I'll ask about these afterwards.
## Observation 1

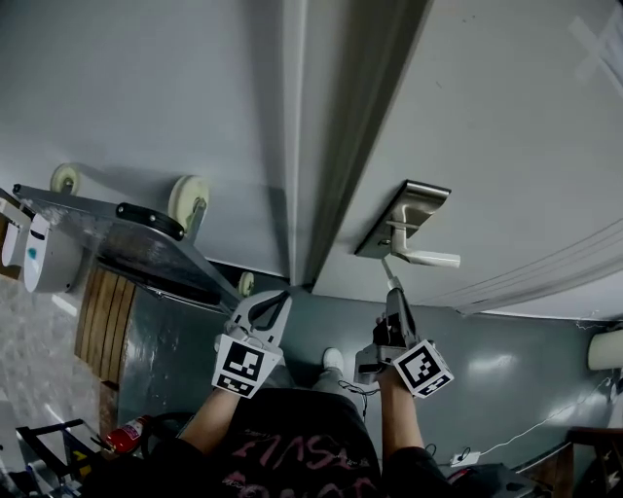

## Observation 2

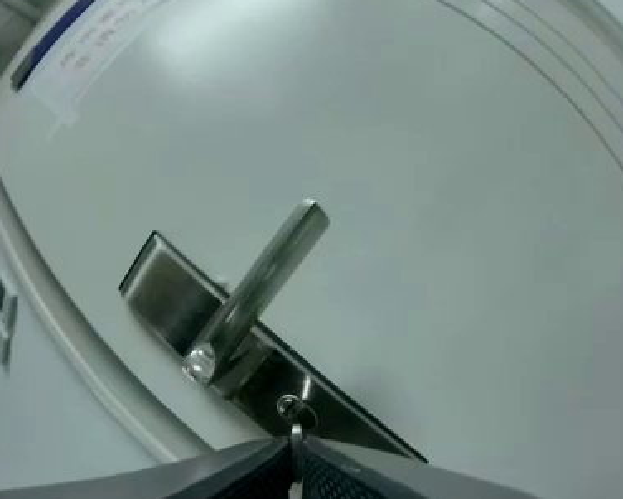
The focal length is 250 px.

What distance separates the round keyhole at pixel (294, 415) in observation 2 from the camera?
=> 6.6 inches
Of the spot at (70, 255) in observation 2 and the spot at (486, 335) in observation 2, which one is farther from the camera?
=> the spot at (70, 255) in observation 2
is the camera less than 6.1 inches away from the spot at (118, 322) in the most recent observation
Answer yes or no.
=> no
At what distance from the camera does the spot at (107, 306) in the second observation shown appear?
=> 8.2 inches
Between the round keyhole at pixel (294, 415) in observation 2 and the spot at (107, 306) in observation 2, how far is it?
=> 8.6 inches
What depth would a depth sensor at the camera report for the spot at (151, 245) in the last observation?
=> 8.2 inches
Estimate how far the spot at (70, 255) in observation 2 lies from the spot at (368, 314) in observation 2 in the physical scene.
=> 12.9 inches
